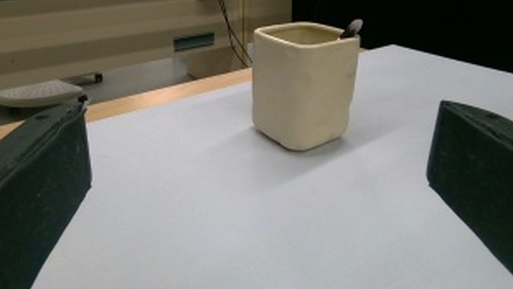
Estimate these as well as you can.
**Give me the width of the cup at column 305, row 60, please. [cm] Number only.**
9.5

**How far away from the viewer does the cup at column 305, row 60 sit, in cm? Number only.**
30.2

